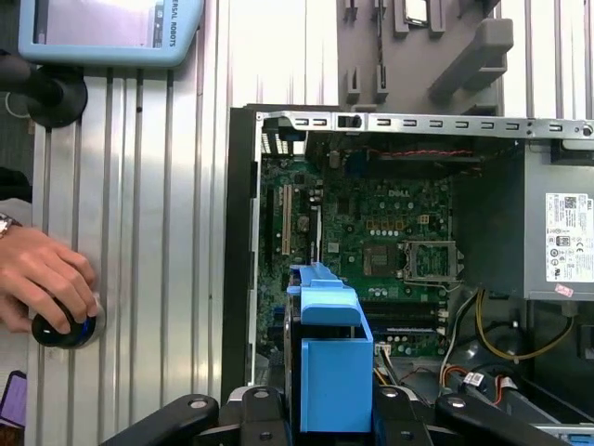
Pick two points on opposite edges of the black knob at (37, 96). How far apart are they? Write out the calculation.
Real size ≈ 7.2 cm
Edges: (32, 119), (46, 66)
Apparent size = √((46 − 32)² + (119 − 66)²) = 55 px
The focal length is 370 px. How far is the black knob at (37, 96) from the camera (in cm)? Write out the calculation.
Distance from the camera = focal length × real size ÷ apparent size = 370 × 7.2 ÷ 55 = 48.4 cm
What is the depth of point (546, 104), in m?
0.49
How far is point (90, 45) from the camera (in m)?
0.46
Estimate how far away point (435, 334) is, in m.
0.45
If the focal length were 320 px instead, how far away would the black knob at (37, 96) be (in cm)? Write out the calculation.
Distance from the camera = focal length × real size ÷ apparent size = 320 × 7.2 ÷ 55 = 41.9 cm
